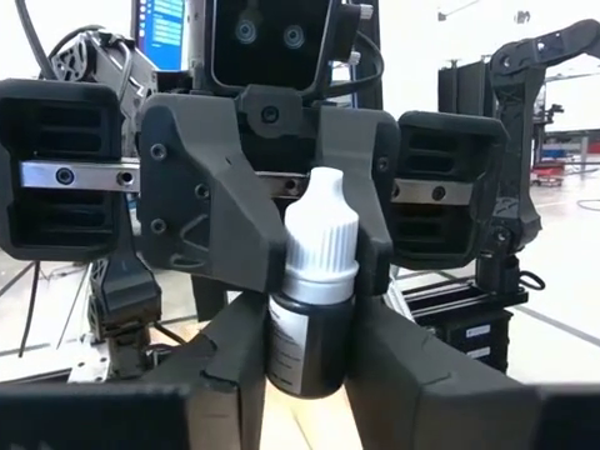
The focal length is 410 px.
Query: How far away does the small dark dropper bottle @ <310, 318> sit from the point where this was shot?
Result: roughly 8.2 cm
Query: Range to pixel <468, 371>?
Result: roughly 6.4 cm
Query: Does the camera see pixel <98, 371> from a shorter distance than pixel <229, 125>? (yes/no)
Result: no
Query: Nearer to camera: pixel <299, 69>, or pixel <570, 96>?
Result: pixel <299, 69>
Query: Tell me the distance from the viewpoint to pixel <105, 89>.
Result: roughly 13.3 cm
